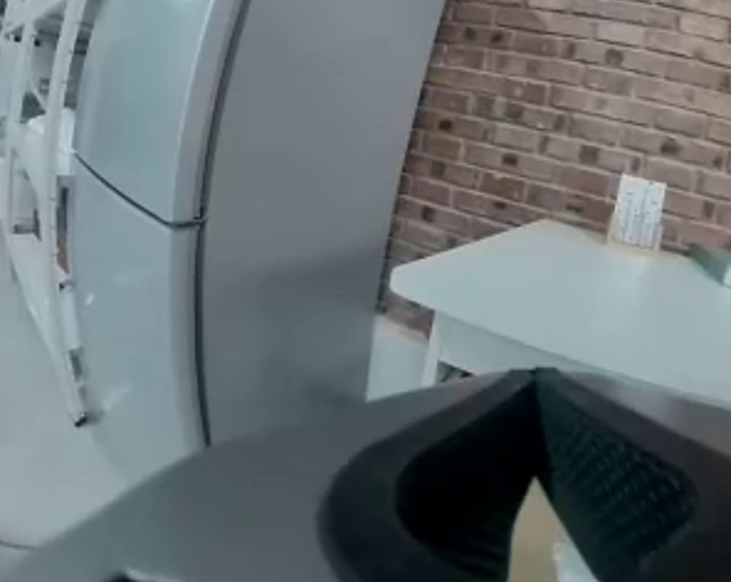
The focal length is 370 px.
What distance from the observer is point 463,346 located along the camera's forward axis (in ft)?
1.15

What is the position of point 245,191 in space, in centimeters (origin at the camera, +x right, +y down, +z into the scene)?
(-17.9, -13.7, 56.5)

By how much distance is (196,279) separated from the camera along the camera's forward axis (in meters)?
0.56

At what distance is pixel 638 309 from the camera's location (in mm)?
291

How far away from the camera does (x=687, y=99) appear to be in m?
0.49

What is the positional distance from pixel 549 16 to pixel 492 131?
0.31 m

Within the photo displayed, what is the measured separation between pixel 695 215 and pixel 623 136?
23.7 centimetres

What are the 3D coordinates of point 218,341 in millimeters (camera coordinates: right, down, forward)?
(-229, 82, 633)

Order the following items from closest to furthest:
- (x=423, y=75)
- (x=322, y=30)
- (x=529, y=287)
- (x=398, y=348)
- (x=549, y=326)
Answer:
(x=549, y=326), (x=529, y=287), (x=322, y=30), (x=423, y=75), (x=398, y=348)

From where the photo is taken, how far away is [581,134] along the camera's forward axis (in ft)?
2.13

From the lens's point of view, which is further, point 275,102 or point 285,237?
point 285,237

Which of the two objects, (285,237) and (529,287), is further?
(285,237)

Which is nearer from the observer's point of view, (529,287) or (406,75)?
(529,287)

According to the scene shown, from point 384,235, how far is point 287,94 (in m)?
0.43

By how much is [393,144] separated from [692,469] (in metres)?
0.82

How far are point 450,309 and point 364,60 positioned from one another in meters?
0.55

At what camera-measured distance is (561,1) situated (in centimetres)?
59.0

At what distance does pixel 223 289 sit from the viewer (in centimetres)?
60.6

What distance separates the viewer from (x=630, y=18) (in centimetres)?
50.8

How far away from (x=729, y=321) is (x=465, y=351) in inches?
11.07

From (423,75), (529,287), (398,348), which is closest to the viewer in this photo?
(529,287)

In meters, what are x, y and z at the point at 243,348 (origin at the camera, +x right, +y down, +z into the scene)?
(-0.205, 0.098, 0.680)

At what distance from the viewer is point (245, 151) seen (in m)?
0.54
